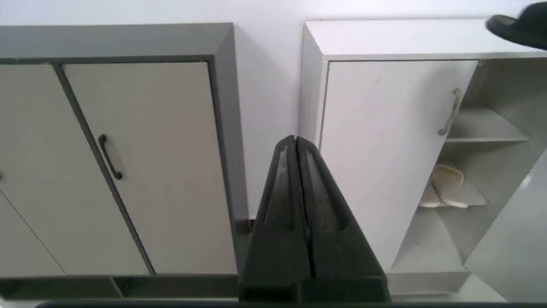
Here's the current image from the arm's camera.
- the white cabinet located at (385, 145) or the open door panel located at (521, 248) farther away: the open door panel
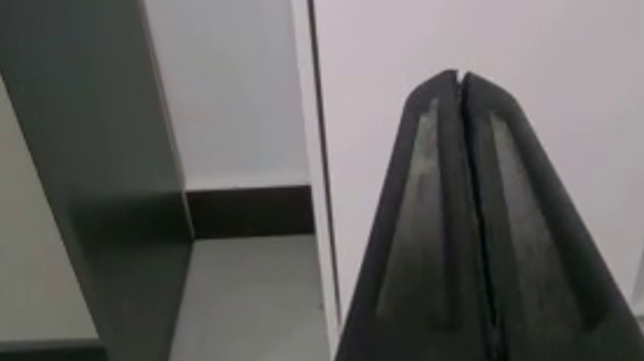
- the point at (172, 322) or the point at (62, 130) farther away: the point at (172, 322)
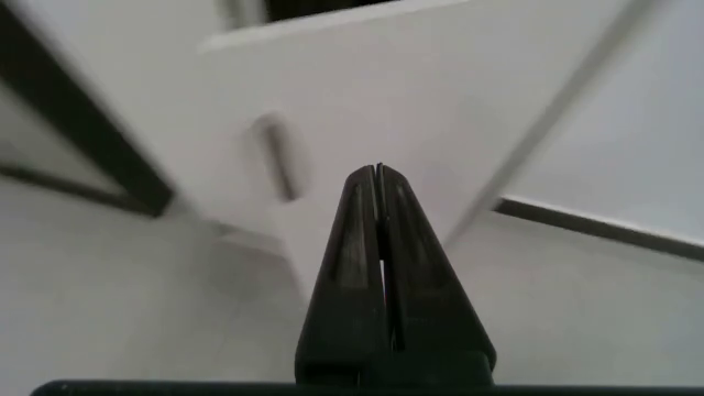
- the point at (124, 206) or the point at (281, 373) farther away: the point at (124, 206)
